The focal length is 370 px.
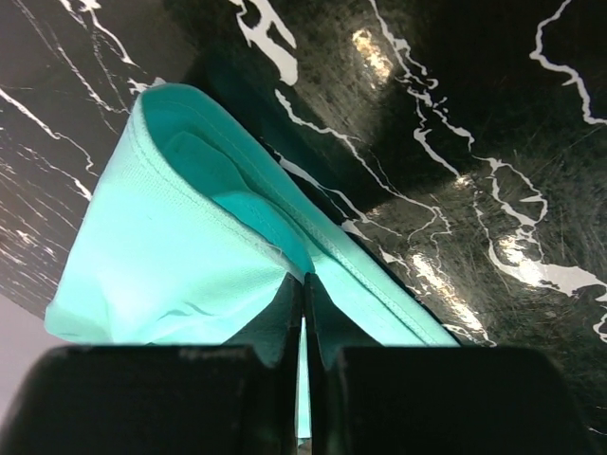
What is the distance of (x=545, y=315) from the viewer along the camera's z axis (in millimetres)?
137

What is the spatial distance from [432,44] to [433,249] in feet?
0.240

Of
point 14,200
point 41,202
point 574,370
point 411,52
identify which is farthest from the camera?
point 14,200

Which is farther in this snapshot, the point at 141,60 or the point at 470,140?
the point at 141,60

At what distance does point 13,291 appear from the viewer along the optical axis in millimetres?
644

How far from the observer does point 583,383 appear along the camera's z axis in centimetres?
15.8

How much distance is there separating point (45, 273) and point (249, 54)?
1.484ft

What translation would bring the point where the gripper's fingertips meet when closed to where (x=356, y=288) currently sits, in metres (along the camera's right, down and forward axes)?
(0.023, 0.005, 0.010)

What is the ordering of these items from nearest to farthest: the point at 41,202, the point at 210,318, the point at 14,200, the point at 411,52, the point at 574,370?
the point at 411,52 → the point at 574,370 → the point at 210,318 → the point at 41,202 → the point at 14,200

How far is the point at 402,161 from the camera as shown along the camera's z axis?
0.114m

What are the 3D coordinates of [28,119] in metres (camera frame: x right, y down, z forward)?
(-0.144, -0.058, 0.189)

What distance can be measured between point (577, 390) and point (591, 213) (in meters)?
0.108

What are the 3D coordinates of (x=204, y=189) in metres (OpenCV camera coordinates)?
(-0.038, -0.016, 0.137)

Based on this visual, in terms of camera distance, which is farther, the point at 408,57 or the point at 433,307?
the point at 433,307

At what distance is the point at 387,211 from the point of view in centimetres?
13.2

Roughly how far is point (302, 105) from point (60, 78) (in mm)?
111

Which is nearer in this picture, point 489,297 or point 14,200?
point 489,297

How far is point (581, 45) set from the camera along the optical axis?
0.075 metres

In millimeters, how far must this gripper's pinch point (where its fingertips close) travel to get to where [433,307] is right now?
60

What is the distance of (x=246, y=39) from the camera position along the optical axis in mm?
105

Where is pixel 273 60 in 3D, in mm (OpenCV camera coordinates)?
(-10, -49, 106)

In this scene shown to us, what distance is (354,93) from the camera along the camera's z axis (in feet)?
0.341

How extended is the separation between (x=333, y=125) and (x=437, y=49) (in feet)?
0.123

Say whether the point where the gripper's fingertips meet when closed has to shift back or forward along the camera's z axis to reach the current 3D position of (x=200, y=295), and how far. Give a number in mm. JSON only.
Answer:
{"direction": "forward", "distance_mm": 64}

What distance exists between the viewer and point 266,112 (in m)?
0.122

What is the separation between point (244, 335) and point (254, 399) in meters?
0.045

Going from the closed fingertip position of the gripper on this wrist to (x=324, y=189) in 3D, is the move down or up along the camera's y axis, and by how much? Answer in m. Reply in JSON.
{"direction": "up", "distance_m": 0.035}
